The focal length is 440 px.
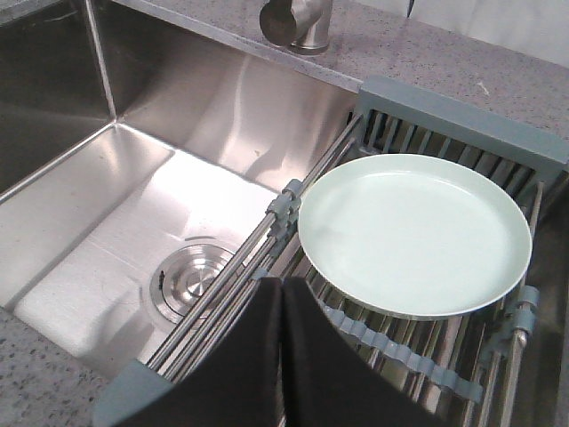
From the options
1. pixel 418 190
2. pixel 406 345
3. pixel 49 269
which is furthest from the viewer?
pixel 49 269

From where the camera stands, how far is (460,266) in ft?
1.071

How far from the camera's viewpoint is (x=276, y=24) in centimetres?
43.3

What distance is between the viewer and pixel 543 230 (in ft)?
1.208

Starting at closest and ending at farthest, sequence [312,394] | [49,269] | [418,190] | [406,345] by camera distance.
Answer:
1. [312,394]
2. [406,345]
3. [418,190]
4. [49,269]

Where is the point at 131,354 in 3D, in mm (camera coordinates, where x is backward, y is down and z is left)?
(-434, 154, 151)

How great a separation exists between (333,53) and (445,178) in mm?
188

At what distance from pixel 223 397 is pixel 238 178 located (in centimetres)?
55.1

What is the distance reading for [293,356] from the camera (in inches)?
3.20

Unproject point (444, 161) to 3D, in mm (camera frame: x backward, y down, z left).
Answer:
(-394, -32, -141)

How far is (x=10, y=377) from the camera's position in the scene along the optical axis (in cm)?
21.7

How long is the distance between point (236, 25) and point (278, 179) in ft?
0.636

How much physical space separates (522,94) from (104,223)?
0.485m

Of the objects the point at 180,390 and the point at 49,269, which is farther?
the point at 49,269

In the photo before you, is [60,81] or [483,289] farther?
[60,81]

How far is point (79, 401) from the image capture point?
210 millimetres

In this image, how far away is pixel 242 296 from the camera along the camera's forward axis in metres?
0.284

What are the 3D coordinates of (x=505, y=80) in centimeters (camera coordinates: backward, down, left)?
(-46.6, -12.1, -22.8)

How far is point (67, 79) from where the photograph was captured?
1.849 feet

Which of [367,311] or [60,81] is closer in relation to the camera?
[367,311]

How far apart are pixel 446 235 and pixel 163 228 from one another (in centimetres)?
33.7

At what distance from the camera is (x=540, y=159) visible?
37.4 centimetres

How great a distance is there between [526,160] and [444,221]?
91 mm
